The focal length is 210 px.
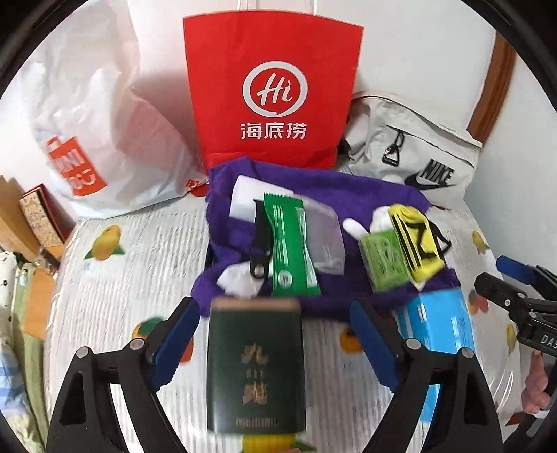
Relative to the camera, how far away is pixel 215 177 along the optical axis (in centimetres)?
30.8

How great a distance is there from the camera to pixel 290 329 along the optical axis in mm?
165

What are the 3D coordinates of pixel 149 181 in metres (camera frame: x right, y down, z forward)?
(-0.175, -0.085, 0.253)

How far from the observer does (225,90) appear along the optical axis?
222 mm

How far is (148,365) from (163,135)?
0.937 feet

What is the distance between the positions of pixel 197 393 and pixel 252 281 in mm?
140

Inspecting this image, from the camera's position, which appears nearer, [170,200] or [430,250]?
[430,250]

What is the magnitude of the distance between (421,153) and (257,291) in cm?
34.8

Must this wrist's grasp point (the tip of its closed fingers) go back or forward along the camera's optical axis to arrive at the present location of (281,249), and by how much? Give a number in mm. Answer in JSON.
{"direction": "forward", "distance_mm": 105}

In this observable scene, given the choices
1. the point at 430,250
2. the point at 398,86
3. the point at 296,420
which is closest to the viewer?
the point at 296,420

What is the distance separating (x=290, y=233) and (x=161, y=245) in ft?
0.582

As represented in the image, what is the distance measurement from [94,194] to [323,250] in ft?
1.045

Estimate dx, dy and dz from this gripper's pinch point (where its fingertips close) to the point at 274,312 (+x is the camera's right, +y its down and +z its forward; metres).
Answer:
(0.000, 0.023, 0.041)

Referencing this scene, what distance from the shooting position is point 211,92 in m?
0.222

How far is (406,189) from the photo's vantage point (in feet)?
1.065

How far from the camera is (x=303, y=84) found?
8.80 inches

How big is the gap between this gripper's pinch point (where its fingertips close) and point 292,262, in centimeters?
10.6

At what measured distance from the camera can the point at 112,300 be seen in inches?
8.51

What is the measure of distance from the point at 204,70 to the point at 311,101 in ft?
0.492

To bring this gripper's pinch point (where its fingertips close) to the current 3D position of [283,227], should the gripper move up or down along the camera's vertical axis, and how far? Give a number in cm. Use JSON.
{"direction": "up", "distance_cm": 5.1}

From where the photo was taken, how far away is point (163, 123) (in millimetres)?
234

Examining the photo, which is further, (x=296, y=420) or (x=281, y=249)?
(x=281, y=249)

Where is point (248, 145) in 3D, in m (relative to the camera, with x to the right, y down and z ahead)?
(-0.040, -0.147, 0.301)

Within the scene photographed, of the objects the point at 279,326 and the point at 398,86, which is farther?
the point at 398,86

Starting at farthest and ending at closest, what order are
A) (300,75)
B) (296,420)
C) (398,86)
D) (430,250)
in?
(398,86) → (430,250) → (300,75) → (296,420)

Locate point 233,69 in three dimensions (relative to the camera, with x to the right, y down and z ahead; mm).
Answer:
(-51, -214, 198)

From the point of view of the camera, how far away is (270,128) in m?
0.278
